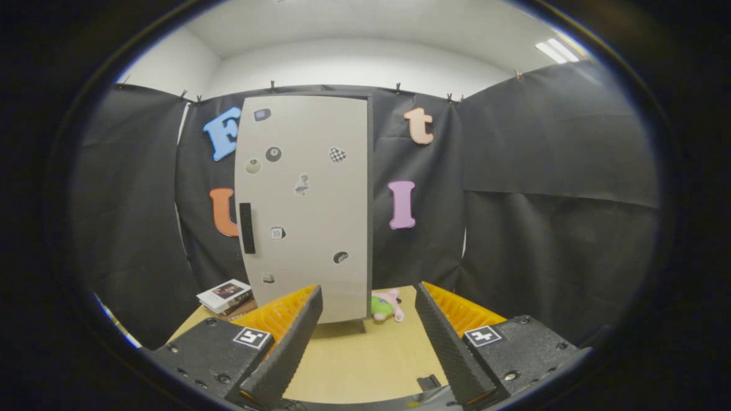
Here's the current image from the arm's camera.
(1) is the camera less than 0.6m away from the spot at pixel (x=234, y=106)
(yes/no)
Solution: No.
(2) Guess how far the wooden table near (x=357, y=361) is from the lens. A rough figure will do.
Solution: Approx. 46cm.
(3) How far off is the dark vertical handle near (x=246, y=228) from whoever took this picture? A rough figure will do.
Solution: Approx. 49cm.
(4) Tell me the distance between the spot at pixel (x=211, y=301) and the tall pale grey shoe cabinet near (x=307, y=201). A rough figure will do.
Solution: Approx. 68cm.
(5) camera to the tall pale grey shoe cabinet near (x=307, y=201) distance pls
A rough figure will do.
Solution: Approx. 53cm.
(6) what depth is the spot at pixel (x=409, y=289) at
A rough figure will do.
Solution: Approx. 101cm.
